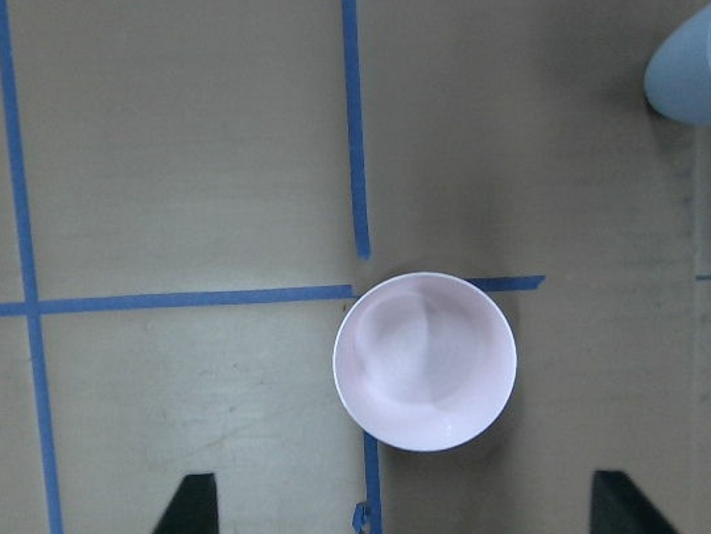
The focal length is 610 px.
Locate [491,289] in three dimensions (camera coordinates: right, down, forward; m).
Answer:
(0.097, 0.016, 0.435)

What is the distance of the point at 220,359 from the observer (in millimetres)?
444

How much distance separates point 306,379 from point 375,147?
17.4 cm

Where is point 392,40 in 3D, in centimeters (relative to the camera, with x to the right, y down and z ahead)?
(2.5, -15.6, 41.5)

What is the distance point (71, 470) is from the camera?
1.495ft

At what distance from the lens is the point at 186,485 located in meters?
0.139

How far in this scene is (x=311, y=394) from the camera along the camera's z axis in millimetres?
446

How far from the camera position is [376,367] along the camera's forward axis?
439 mm

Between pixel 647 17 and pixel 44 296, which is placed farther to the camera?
pixel 44 296

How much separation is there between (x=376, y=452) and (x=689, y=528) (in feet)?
0.791

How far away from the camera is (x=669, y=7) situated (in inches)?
16.12

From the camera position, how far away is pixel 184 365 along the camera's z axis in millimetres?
445

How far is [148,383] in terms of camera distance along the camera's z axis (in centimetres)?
44.7

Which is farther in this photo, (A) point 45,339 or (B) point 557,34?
(A) point 45,339

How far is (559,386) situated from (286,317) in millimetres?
204

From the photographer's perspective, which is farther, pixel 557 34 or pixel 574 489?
pixel 574 489

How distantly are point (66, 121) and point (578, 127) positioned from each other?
356 mm

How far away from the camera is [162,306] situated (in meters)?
0.439

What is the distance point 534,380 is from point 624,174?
0.522 ft

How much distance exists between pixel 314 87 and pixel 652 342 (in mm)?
301

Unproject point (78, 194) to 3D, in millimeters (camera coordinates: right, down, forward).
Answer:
(-195, -51, 431)
